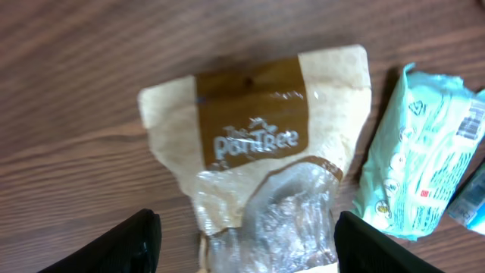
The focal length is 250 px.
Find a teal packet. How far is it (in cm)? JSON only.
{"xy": [428, 136], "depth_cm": 16.2}
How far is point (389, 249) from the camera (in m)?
0.07
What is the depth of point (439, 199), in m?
0.18
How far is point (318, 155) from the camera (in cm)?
16.9
